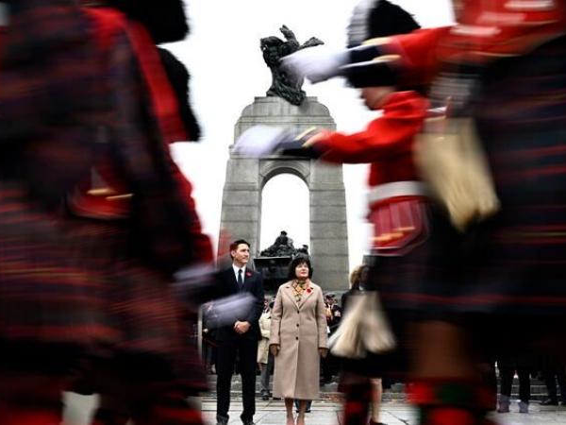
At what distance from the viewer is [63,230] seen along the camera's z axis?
199 cm

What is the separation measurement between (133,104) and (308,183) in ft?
78.6

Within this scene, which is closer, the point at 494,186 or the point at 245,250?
the point at 494,186

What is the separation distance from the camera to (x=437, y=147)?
224cm

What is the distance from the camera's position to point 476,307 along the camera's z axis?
76.5 inches

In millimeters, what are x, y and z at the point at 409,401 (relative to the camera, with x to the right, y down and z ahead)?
(341, 509, 2328)

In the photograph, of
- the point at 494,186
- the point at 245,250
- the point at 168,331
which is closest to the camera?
the point at 494,186

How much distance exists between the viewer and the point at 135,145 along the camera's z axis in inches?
91.5

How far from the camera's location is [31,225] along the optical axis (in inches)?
73.2

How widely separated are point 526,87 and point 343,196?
24.2m

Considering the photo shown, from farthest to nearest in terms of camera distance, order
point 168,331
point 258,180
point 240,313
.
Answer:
point 258,180 > point 240,313 > point 168,331

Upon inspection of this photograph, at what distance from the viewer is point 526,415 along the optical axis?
1152 centimetres

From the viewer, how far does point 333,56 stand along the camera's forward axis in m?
2.73

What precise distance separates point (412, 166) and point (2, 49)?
1.80 meters

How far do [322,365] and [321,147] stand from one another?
1315 cm

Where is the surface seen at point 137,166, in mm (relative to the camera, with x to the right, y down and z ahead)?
(-393, -123, 2335)

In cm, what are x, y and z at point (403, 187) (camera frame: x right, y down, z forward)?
(48, -10, 344)

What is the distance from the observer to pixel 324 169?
25.7 m

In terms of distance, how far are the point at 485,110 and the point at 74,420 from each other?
78.3 inches

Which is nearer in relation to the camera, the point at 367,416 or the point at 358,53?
the point at 358,53

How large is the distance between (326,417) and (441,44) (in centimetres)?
841

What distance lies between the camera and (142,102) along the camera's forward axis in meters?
2.47
